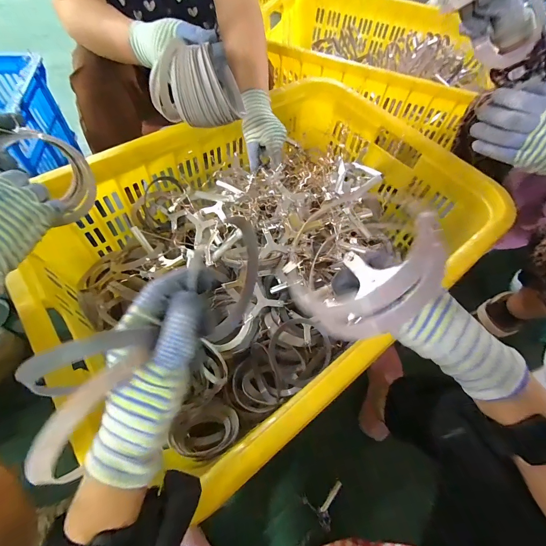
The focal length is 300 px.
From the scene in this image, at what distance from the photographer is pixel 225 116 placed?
46.7cm

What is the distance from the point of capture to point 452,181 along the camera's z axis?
66.7 cm

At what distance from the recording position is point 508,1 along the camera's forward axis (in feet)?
1.688

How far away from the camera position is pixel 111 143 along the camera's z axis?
0.677 meters

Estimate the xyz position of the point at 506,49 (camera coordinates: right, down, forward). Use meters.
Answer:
(0.468, -0.450, 0.600)

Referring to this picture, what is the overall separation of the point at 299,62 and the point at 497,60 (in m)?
0.519

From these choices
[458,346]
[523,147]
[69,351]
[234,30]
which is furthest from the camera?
[234,30]

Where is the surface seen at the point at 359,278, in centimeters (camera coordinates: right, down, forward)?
(7.8, 0.4, 27.3)

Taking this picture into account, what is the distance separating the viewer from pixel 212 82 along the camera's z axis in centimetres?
42.8

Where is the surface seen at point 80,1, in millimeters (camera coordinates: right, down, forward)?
(-347, -491, 530)

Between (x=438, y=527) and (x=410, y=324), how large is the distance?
1.101ft

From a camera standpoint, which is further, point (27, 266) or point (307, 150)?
point (307, 150)

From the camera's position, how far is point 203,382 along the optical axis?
0.648 meters

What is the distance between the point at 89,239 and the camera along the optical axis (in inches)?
25.88

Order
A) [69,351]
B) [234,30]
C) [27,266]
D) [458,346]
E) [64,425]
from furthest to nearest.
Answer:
[234,30] > [27,266] > [458,346] > [69,351] > [64,425]

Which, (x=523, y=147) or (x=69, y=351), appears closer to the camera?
(x=69, y=351)

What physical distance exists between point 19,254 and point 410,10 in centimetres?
147.3

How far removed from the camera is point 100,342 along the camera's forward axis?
21.3cm

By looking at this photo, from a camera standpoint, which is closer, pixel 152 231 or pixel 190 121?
pixel 190 121

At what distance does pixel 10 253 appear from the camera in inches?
11.87

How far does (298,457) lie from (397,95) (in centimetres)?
101.9

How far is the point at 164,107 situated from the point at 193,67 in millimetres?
84

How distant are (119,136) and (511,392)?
79.4 cm
